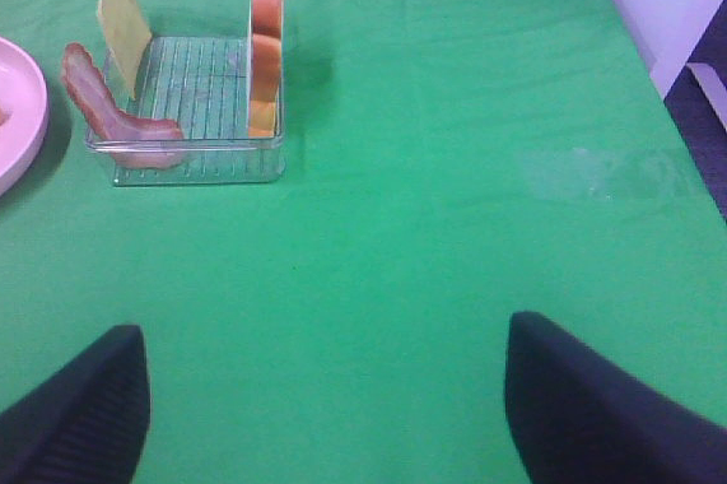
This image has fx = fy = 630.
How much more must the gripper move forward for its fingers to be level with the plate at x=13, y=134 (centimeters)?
The fingertips would draw level with the plate at x=13, y=134 after a forward move of 36.0 cm.
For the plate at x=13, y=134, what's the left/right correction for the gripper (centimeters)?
The lateral move that lines the hand up with the plate at x=13, y=134 is 21.7 cm left.
